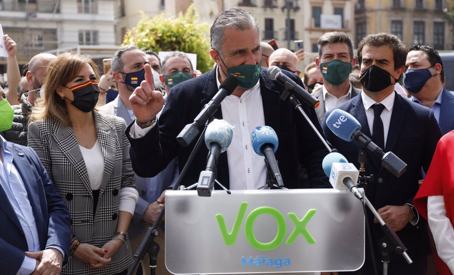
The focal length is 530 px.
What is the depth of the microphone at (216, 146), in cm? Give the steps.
Opposite edges: (222, 119), (200, 196)
Actual size across the line of sight ≈ 34.2 cm
Apparent size = √((222 − 200)² + (196 − 119)²) = 80 px
Distance from the camera = focal length × actual size ÷ apparent size = 530 × 34.2 ÷ 80 = 226.6 cm
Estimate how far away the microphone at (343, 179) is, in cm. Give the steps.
Opposite edges: (325, 156), (364, 201)
Actual size across the line of sight ≈ 25.7 cm
Apparent size = √((364 − 325)² + (201 − 156)²) = 60 px
Distance from the camera = focal length × actual size ÷ apparent size = 530 × 25.7 ÷ 60 = 227.0 cm
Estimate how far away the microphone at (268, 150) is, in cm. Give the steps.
Opposite edges: (263, 125), (271, 186)
Actual size across the line of sight ≈ 27.1 cm
Apparent size = √((271 − 263)² + (186 − 125)²) = 62 px
Distance from the camera = focal length × actual size ÷ apparent size = 530 × 27.1 ÷ 62 = 231.7 cm
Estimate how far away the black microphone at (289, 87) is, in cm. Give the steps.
Opposite edges: (268, 68), (315, 108)
Actual size across the line of sight ≈ 31.6 cm
Apparent size = √((315 − 268)² + (108 − 68)²) = 62 px
Distance from the camera = focal length × actual size ÷ apparent size = 530 × 31.6 ÷ 62 = 270.1 cm
